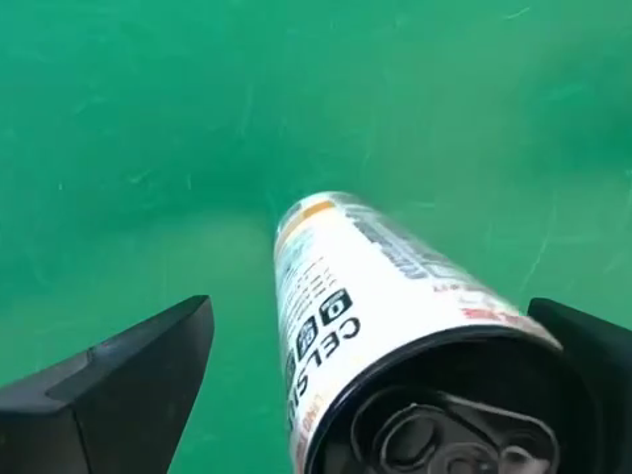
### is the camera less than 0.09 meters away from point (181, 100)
No.

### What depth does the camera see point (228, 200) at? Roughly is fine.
0.22 meters.

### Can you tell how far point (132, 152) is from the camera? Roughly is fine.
0.21 meters.

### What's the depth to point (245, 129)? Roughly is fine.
0.21 meters.

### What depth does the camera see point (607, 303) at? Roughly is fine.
0.25 meters.

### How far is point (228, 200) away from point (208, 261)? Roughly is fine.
0.03 meters.

